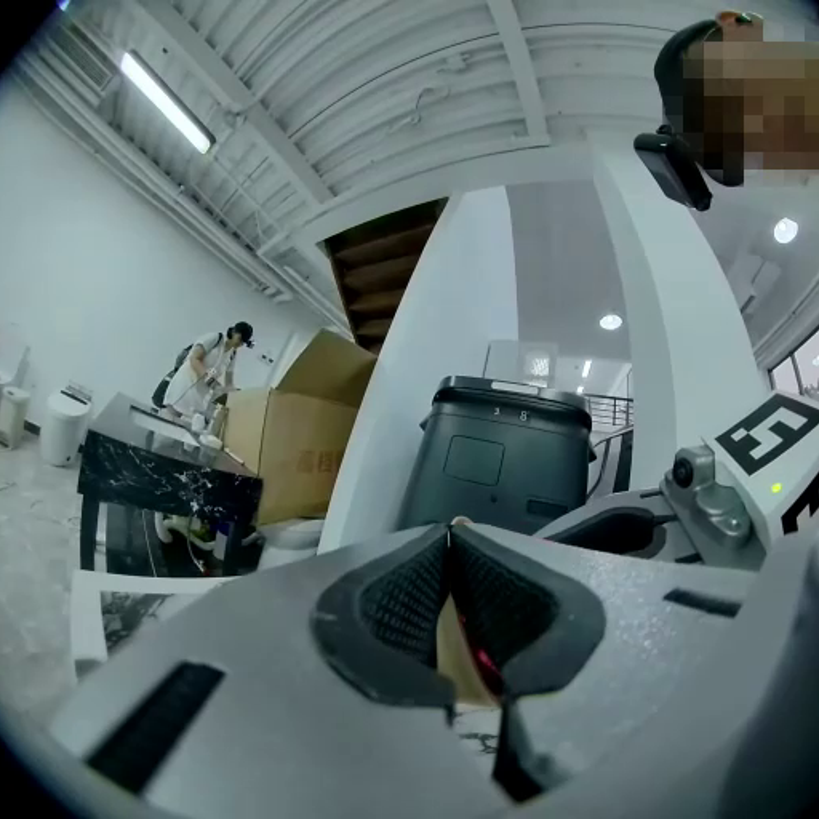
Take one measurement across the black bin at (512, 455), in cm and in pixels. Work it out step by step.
Physical size ~ 53.2 cm
Edges: (416, 453), (591, 457)
Apparent size = sqrt((591 - 416)**2 + (457 - 453)**2) = 175 px
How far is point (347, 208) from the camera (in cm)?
154.3
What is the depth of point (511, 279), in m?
2.809
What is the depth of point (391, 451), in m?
0.893
